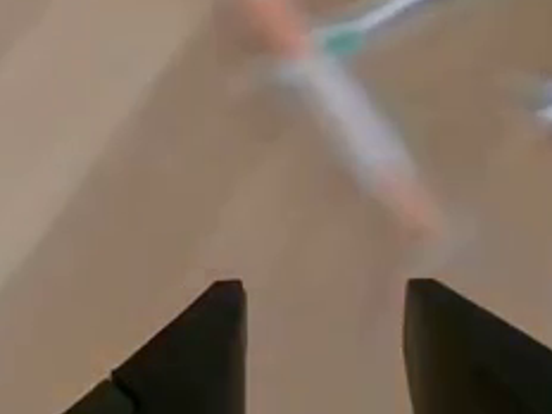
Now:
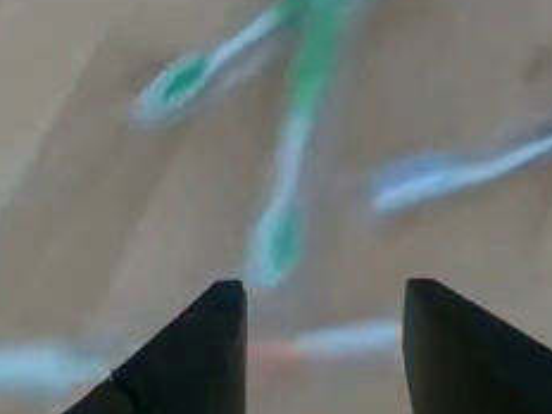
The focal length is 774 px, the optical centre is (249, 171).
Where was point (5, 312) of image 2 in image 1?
[168, 149]
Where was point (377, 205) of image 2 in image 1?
[541, 116]
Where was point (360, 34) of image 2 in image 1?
out of view
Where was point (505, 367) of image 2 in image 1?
on the gripper
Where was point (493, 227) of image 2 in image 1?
out of view
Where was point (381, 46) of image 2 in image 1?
out of view
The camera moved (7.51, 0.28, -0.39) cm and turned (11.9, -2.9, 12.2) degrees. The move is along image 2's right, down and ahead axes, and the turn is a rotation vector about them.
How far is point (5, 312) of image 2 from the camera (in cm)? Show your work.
Same point in image 1: (168, 149)
Lens distortion: small
With the camera's turn undone = (168, 149) rotated by (-11.9, 2.9, -12.2) degrees = (221, 324)
Disparity in x = 221 − 5 = 216 px
Pixels from centre = 221 − 249 = -28 px
Depth = (focal length × move right − pixels from centre × move ahead) ÷ disparity = (774 × 7.51 − (-28) × (-0.39)) ÷ 216 = (5812.74 − 10.92) ÷ 216 = 5801.82 ÷ 216 = 26.9 cm
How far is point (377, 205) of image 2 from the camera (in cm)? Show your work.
Same point in image 1: (541, 116)
Lens distortion: small
With the camera's turn undone = (541, 116) rotated by (-11.9, 2.9, -12.2) degrees = (585, 211)
Disparity in x = 585 − 377 = 208 px
Pixels from centre = 585 − 249 = 336 px
Depth = (focal length × move right − pixels from centre × move ahead) ÷ disparity = (774 × 7.51 − 336 × (-0.39)) ÷ 208 = (5812.74 − (-131.04)) ÷ 208 = 5943.78 ÷ 208 = 28.6 cm
